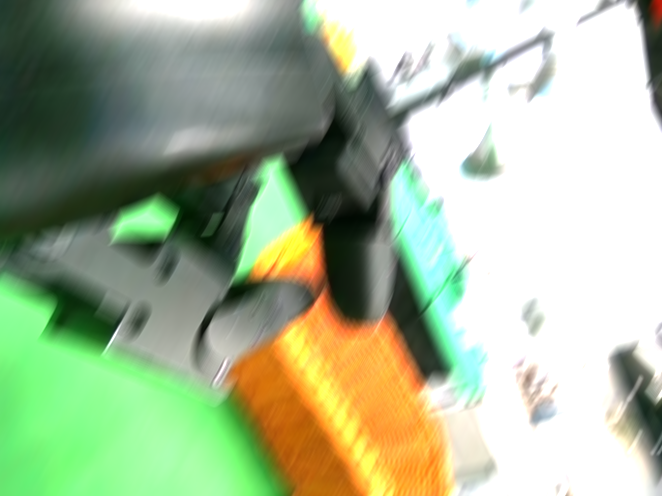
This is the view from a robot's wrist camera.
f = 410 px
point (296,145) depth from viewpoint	0.09 m
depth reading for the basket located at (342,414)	0.27 m
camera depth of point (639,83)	1.66 m
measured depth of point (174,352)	0.09 m
